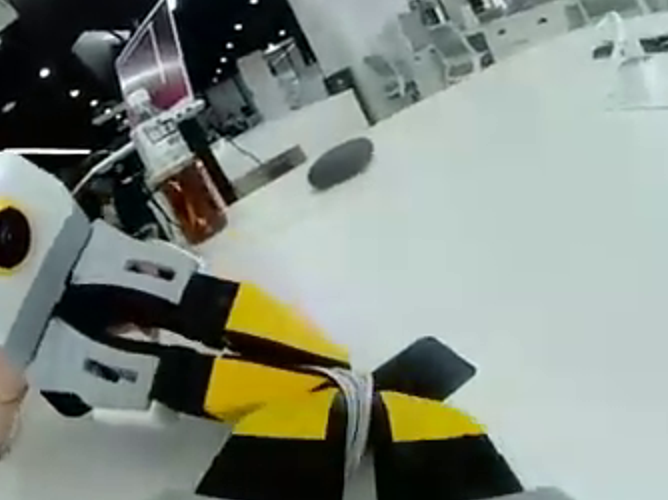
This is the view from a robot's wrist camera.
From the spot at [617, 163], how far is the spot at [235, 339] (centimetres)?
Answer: 23cm.
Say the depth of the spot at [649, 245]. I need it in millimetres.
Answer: 139mm.
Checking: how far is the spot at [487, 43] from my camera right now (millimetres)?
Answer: 2675mm.
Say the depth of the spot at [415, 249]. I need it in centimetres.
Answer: 24cm.
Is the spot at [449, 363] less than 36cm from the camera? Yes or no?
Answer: Yes.
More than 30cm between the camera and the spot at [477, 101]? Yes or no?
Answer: Yes.
